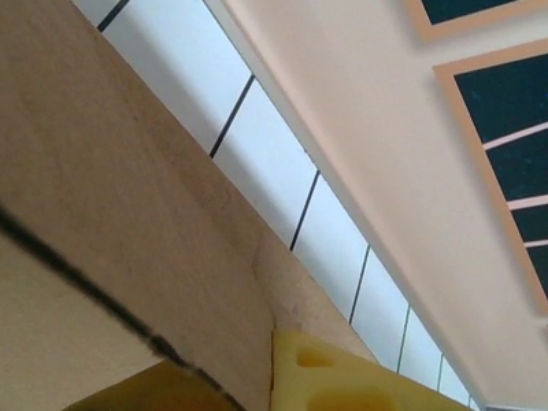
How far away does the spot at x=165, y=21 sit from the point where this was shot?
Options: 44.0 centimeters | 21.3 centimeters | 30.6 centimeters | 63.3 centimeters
30.6 centimeters
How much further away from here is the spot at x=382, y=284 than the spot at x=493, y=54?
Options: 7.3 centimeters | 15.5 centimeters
15.5 centimeters
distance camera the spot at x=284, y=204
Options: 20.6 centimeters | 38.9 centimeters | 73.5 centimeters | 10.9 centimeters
38.9 centimeters
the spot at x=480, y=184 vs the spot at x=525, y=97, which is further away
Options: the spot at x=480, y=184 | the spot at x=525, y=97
the spot at x=480, y=184
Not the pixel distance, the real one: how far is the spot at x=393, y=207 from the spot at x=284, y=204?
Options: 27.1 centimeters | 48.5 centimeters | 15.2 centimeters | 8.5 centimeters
15.2 centimeters
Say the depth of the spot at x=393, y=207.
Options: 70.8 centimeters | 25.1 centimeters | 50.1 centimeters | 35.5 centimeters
50.1 centimeters
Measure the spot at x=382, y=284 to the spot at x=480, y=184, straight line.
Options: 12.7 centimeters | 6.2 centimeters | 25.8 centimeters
12.7 centimeters
